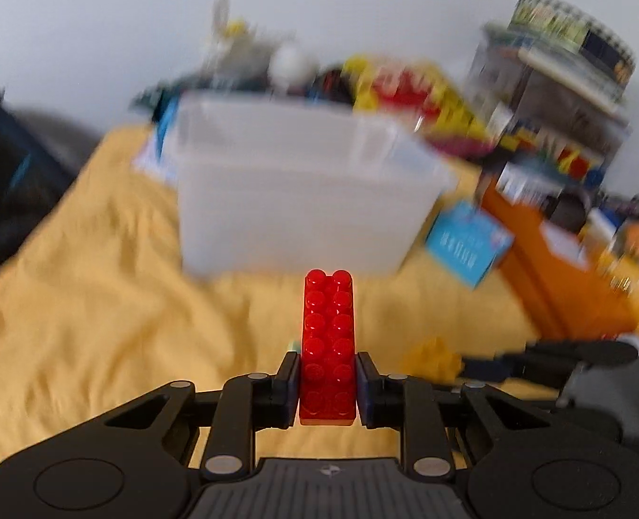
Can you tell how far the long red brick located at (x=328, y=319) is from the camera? ~0.154 m
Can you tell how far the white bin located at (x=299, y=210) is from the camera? ~0.307 m
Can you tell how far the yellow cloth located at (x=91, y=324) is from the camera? ~0.255 m
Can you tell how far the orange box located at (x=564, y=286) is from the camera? ~0.367 m
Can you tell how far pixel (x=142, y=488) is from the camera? ~0.047 m
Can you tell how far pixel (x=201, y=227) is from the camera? ~0.297 m
